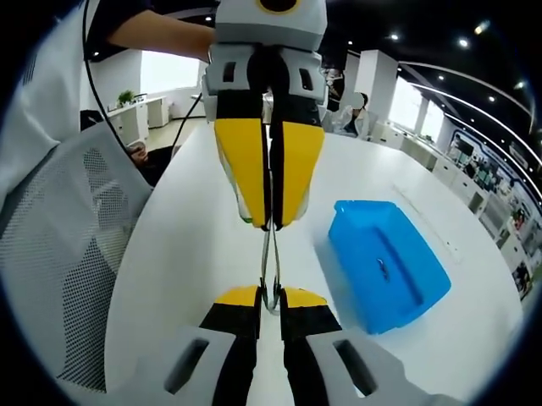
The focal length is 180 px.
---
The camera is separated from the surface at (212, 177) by 13 in.
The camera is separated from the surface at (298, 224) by 10 in.
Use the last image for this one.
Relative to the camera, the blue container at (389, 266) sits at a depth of 8 in.
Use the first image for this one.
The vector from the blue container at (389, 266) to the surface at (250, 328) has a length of 9 in.
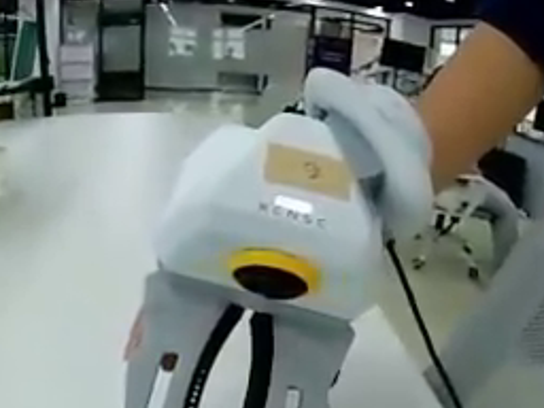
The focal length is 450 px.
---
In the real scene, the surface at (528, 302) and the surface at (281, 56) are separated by 249 in, point to point.
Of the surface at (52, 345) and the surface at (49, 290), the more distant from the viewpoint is the surface at (49, 290).
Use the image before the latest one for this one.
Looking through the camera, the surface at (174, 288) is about 6 in away.
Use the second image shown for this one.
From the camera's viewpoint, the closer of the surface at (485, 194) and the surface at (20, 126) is the surface at (20, 126).
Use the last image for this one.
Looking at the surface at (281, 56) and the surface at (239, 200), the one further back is the surface at (281, 56).
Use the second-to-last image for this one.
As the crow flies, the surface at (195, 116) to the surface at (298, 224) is 183 in.
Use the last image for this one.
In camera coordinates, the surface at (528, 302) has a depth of 12 in.
